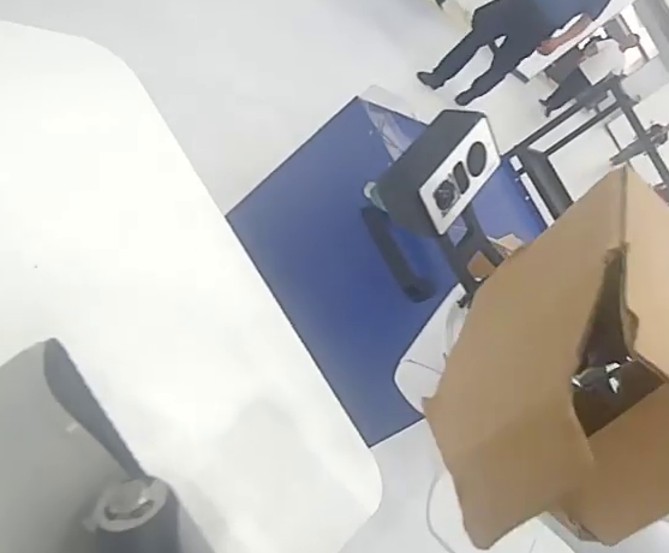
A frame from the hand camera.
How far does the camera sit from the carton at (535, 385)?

13.3 cm.

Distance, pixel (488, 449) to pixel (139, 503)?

8.5 cm.

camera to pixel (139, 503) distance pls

8.3 cm.

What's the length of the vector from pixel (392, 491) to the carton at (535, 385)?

166.3 cm.

